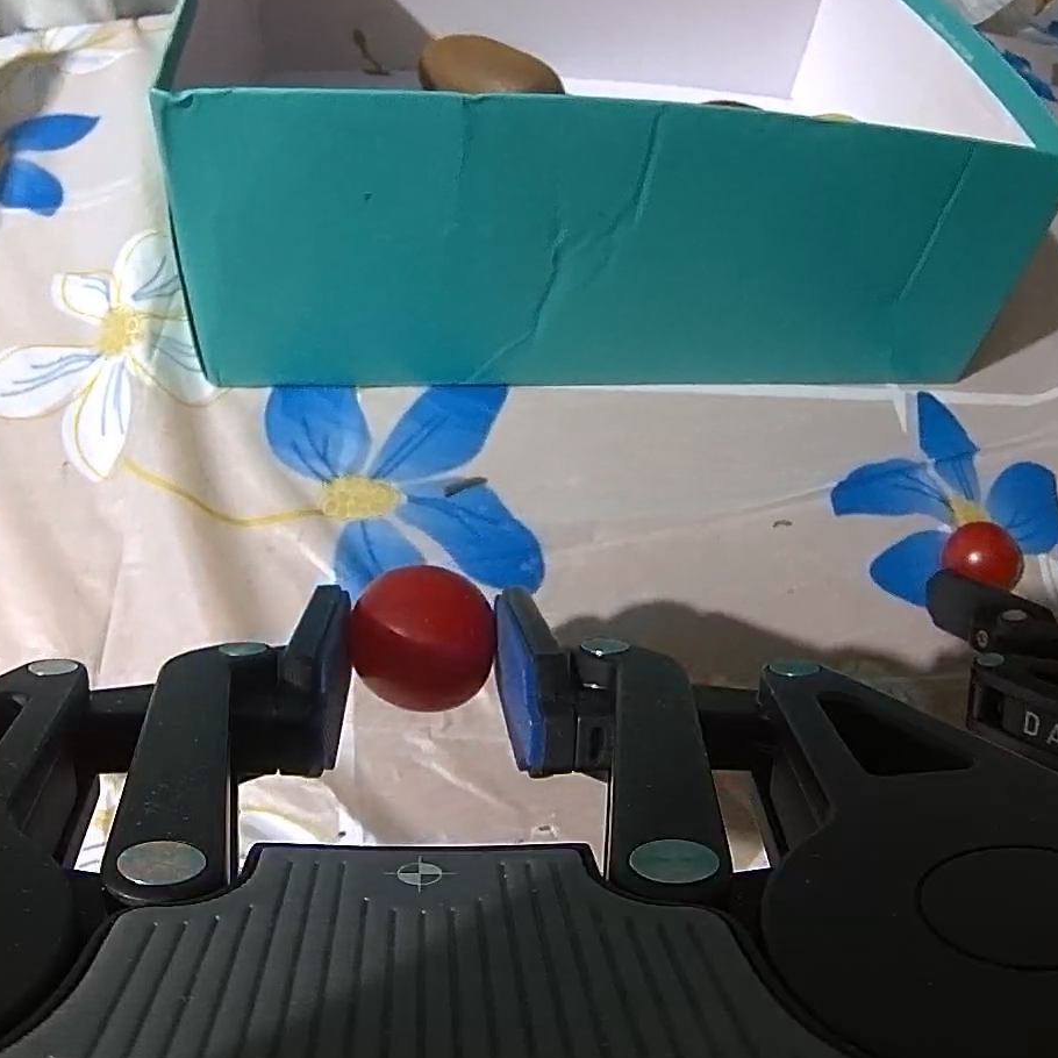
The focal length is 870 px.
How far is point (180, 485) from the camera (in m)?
0.251
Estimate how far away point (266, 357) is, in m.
0.269
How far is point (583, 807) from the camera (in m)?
0.198
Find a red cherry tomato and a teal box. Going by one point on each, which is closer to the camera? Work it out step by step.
Red cherry tomato: at (423, 631), depth ≈ 13.2 cm
Teal box: at (365, 228), depth ≈ 23.0 cm
Comparison: 13.2 < 23.0
Answer: red cherry tomato
